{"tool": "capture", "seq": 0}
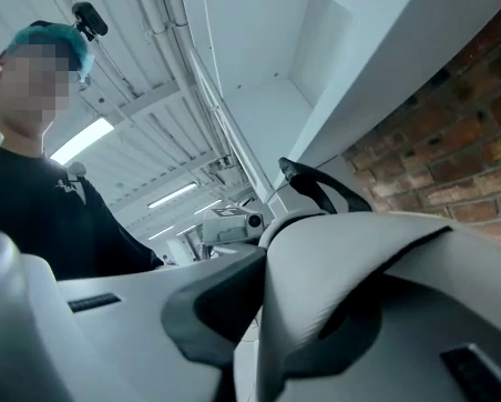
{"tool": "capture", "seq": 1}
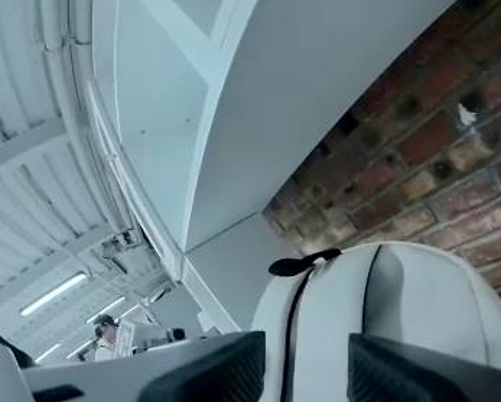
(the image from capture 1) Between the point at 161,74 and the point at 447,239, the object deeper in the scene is the point at 161,74.
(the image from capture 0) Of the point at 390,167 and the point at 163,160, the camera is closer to the point at 390,167.
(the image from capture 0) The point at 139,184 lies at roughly 10.6 feet from the camera.
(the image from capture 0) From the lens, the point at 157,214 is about 13.9 feet away.
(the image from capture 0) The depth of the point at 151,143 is 7.6 feet.
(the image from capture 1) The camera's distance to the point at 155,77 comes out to 1.4 feet.
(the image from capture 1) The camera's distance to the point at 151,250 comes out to 12.7 feet.
